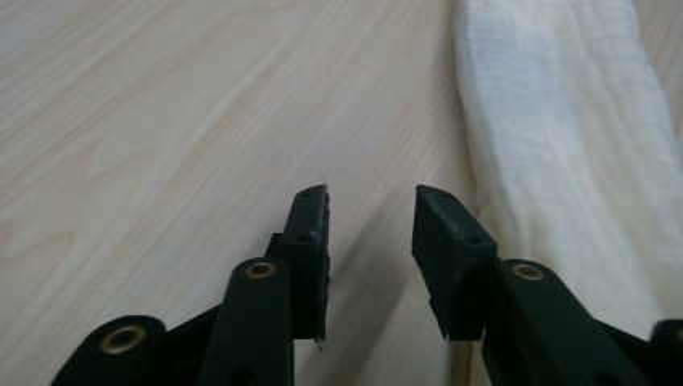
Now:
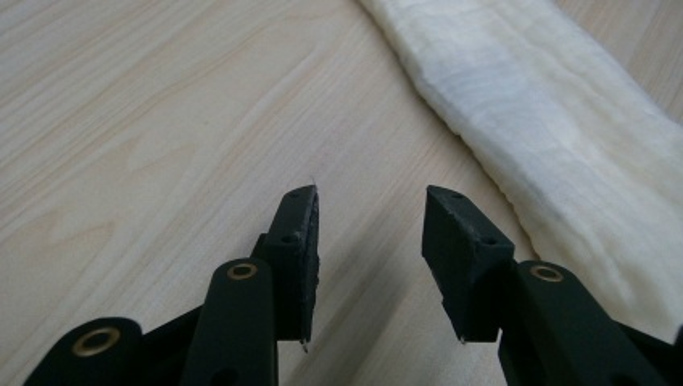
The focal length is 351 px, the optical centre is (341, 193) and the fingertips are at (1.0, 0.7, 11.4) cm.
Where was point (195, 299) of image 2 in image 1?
[161, 306]
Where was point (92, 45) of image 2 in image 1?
[48, 48]
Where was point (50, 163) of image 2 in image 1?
[5, 172]
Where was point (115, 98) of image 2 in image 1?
[72, 102]
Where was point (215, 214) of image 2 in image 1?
[178, 218]
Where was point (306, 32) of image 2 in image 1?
[270, 25]
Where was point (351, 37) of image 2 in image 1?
[317, 28]
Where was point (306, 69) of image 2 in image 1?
[271, 63]
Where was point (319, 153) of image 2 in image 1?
[286, 149]
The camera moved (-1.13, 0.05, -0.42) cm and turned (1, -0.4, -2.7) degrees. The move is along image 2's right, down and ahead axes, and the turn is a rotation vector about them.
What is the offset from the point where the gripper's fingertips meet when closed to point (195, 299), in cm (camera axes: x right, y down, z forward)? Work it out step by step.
Same point in image 1: (161, 306)
Lens distortion: small
Without the rotation = (161, 306) rotated by (-1, 0.4, 2.7) degrees = (158, 304)
Parallax in x = 158 - 195 = -37 px
Pixels from centre = 158 - 341 = -183 px
Depth = (focal length * move right - pixels from centre * move ahead) / parallax = (351 * (-1.13) - (-183) * (-0.42)) / (-37) = (-396.63 - 76.86) / (-37) = -473.49 / (-37) = 12.8 cm
Right of the camera = (x - centre x) * depth / focal length = (195 - 341) * 12.8 / 351 = -5.3 cm
Down from the camera = (y - centre y) * depth / focal length = (299 - 193) * 12.8 / 351 = 3.9 cm
From the fingertips = (right, down, depth) - fingertips = (-5.3, 3.9, 12.8) - (1.0, 0.7, 11.4) = (-6.3, 3.2, 1.4) cm
Between the fingers? no
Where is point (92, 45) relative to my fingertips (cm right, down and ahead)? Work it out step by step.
Same point in image 1: (48, 48)
Lens distortion: small
Without the rotation = (48, 48) rotated by (-1, 0.4, 2.7) degrees = (61, 43)
Parallax in x = 61 - 92 = -31 px
Pixels from centre = 61 - 341 = -280 px
Depth = (focal length * move right - pixels from centre * move ahead) / parallax = (351 * (-1.13) - (-280) * (-0.42)) / (-31) = (-396.63 - 117.6) / (-31) = -514.23 / (-31) = 16.6 cm
Right of the camera ≈ -11.9 cm
Down from the camera ≈ -7.1 cm
From the fingertips = (right, down, depth) - fingertips = (-11.9, -7.1, 16.6) - (1.0, 0.7, 11.4) = (-12.9, -7.8, 5.2) cm
Between the fingers? no
